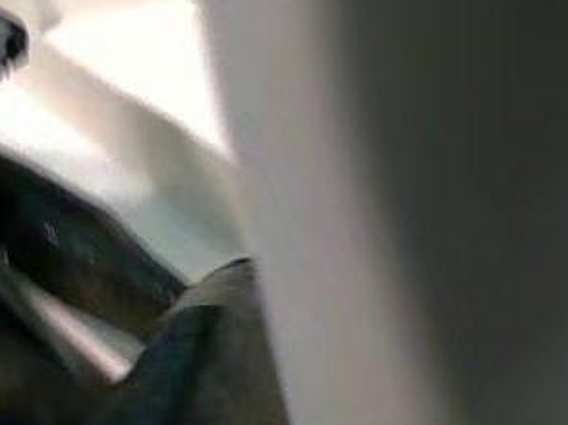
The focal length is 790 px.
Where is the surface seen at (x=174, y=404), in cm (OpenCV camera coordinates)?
(-0.8, 1.5, 6.4)

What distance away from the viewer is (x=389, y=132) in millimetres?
51

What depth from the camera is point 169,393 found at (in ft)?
0.213

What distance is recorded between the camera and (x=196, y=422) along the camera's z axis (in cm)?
6.3

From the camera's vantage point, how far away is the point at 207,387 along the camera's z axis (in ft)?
0.216

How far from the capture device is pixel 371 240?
57 millimetres

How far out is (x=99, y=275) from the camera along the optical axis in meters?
0.149

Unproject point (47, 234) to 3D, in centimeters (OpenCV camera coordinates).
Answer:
(-4.3, 0.4, 15.0)

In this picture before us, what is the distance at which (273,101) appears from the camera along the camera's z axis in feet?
0.178

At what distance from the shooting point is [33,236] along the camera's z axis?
0.151 meters

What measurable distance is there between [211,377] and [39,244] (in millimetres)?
93

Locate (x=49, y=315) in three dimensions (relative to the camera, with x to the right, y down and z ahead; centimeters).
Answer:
(-4.2, 1.8, 14.9)

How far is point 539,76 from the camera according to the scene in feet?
0.154

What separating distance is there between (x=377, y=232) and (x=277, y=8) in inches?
0.68
